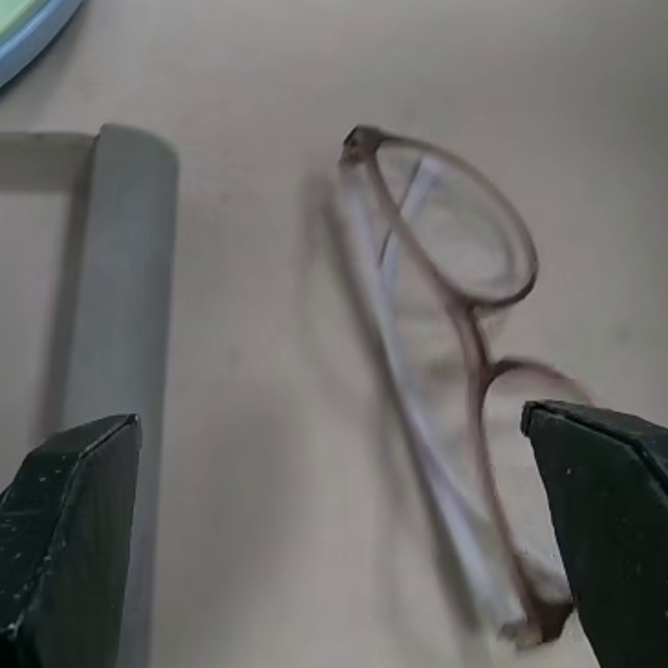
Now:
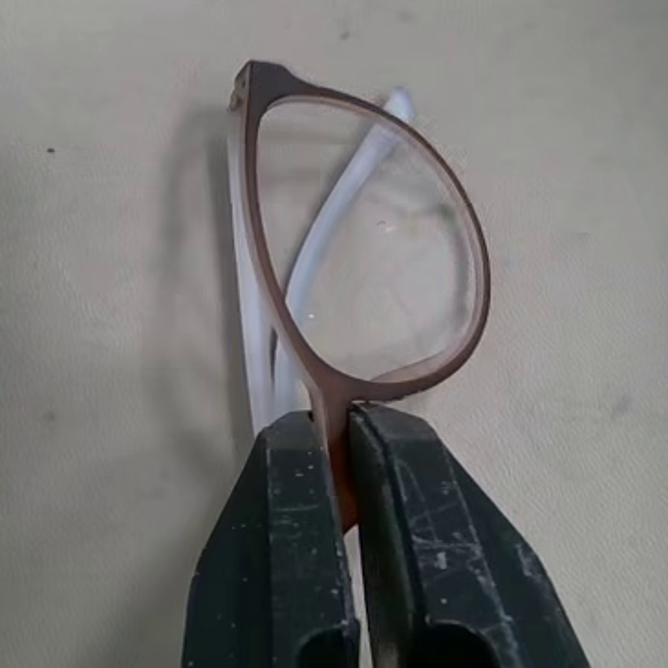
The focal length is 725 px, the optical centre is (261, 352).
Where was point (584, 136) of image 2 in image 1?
[576, 142]
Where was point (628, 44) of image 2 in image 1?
[605, 80]
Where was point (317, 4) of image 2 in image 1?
[373, 74]
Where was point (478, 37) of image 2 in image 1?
[491, 85]
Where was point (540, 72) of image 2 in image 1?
[539, 103]
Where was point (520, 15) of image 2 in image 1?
[521, 68]
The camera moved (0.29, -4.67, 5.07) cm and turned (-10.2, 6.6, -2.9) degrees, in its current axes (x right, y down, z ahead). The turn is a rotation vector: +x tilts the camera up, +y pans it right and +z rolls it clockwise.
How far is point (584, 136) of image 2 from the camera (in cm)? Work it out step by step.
In image 1: (576, 142)
Lens distortion: small
Corrected for the turn = (576, 142) rotated by (10.2, -6.6, 2.9) degrees = (512, 21)
Parallax in y = 21 − 136 = -115 px
Pixels from centre = 21 − 352 = -331 px
Depth = (focal length × move down − pixels from centre × move ahead) ÷ parallax = (725 × (-4.67) − (-331) × 5.07) ÷ (-115) = (-3385.75 − (-1678.17)) ÷ (-115) = -1707.58 ÷ (-115) = 14.8 cm
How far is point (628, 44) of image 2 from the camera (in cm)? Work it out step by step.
In image 1: (605, 80)
Lens distortion: small
Corrected for the turn = (605, 80) rotated by (10.2, -6.6, 2.9) degrees = (548, -44)
Parallax in y = -44 − 44 = -88 px
Pixels from centre = -44 − 352 = -396 px
Depth = (focal length × move down − pixels from centre × move ahead) ÷ parallax = (725 × (-4.67) − (-396) × 5.07) ÷ (-88) = (-3385.75 − (-2007.72)) ÷ (-88) = -1378.03 ÷ (-88) = 15.7 cm
